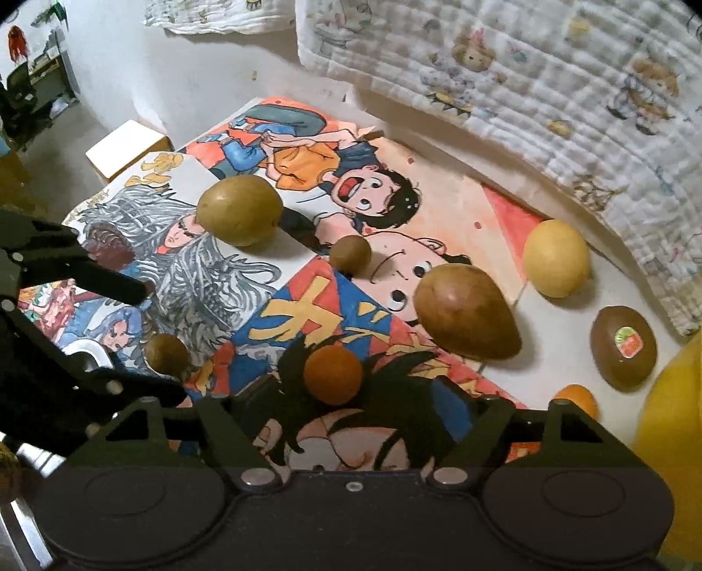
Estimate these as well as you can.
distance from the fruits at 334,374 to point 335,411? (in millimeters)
28

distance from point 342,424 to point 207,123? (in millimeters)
651

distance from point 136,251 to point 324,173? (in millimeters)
187

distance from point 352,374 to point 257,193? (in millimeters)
138

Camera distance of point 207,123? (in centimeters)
55.4

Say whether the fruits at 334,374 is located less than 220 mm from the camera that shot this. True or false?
True

